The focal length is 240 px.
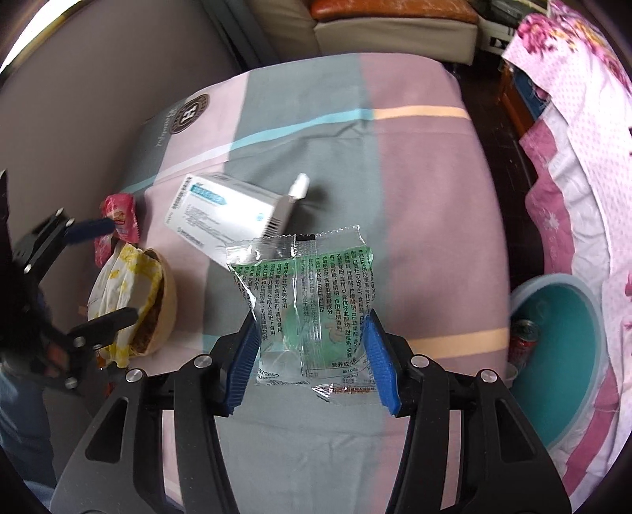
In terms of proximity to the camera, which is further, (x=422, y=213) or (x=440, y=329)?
(x=422, y=213)

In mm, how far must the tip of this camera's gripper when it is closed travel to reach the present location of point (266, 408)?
98

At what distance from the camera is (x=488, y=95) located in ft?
2.259

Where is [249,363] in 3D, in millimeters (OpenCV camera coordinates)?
(-26, 44, 91)

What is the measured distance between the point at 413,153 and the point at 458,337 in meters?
0.150

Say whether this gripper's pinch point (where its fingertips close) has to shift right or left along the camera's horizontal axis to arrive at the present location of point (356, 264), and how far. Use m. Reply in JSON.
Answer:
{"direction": "right", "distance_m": 0.020}

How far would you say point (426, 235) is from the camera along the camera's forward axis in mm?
163

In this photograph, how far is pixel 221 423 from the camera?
0.551ft

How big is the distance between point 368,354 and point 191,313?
0.570 feet

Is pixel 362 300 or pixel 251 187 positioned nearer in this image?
pixel 362 300

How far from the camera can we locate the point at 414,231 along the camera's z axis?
6.55 inches

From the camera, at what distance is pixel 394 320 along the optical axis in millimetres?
156

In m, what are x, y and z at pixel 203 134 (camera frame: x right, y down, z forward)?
(-0.144, -0.161, 0.271)

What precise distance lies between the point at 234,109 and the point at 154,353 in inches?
12.20

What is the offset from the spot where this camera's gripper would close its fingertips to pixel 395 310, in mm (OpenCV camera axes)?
(56, 1, 28)

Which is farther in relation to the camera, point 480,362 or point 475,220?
point 475,220

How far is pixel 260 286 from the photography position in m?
0.114

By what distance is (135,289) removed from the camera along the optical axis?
0.199 m

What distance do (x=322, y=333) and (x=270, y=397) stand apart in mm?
101

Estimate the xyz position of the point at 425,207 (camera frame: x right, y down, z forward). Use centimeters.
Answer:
(8.6, -3.6, 16.8)

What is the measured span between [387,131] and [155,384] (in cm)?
24.0

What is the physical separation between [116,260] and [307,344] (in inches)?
10.60

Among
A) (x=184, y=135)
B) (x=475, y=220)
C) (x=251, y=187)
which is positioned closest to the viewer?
(x=475, y=220)

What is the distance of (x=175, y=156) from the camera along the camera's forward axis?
277 millimetres

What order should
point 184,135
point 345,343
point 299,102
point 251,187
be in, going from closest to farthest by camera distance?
1. point 345,343
2. point 251,187
3. point 299,102
4. point 184,135

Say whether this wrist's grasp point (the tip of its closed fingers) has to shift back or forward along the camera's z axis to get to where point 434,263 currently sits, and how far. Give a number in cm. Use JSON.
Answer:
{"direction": "forward", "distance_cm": 2.8}

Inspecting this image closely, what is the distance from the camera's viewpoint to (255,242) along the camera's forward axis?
127 mm
